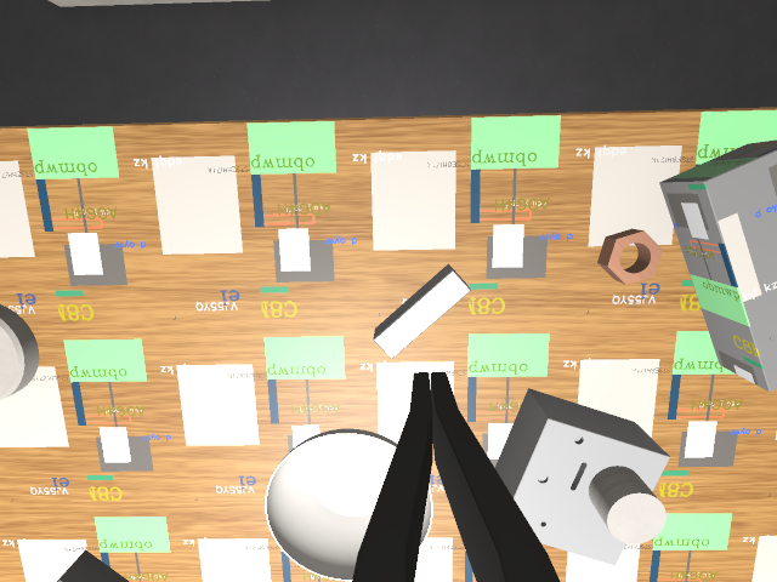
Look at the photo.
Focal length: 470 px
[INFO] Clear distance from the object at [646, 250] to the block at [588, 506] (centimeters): 11.4
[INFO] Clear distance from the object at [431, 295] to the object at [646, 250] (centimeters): 11.1
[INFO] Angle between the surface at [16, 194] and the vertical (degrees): 90
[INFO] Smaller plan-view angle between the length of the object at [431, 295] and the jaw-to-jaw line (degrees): 41
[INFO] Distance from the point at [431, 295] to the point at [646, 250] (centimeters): 17.7
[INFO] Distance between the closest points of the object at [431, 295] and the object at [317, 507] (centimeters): 6.6
